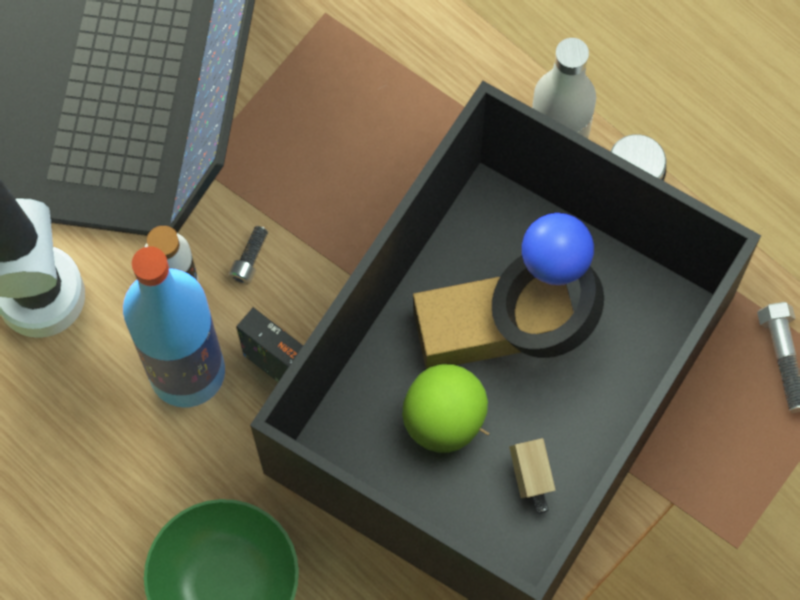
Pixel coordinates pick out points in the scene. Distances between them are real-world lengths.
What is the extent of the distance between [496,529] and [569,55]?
457mm

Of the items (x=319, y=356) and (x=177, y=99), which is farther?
(x=177, y=99)

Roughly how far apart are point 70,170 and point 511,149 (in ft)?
1.480

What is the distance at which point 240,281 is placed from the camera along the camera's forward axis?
200.8 centimetres

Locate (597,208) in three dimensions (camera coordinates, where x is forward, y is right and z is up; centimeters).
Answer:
(198.0, 19.5, 9.0)

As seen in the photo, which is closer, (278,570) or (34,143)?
(278,570)

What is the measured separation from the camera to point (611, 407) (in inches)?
77.26

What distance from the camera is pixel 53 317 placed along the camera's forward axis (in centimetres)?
196.6

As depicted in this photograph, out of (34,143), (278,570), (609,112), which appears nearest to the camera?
(278,570)

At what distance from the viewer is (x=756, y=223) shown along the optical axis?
2808 mm

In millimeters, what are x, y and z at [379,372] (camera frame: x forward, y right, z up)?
(1976, -20, -71)

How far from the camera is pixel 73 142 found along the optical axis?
6.739 feet

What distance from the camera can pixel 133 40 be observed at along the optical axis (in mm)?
2092

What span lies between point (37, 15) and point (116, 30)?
3.39 inches

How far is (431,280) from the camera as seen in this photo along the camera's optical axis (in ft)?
6.589

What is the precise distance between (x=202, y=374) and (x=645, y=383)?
0.435m

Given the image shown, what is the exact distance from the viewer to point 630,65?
2892 mm
